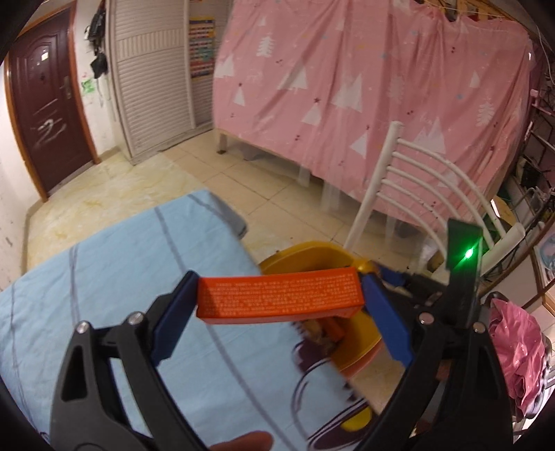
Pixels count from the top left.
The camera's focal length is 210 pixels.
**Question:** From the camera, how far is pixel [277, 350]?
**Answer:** 16.7cm.

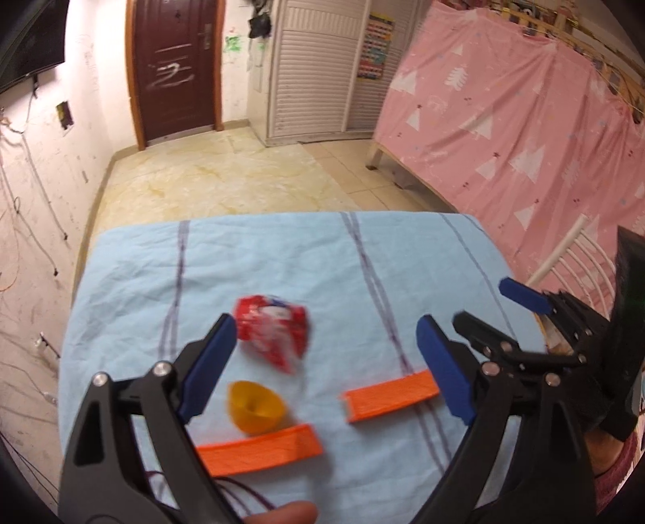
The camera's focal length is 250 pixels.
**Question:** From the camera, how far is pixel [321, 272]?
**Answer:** 25.3cm.

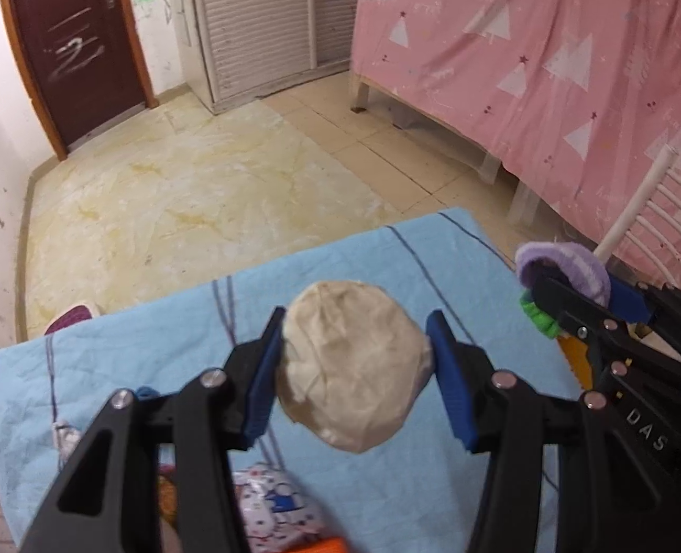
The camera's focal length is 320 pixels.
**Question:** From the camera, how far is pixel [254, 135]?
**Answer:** 161.3cm.

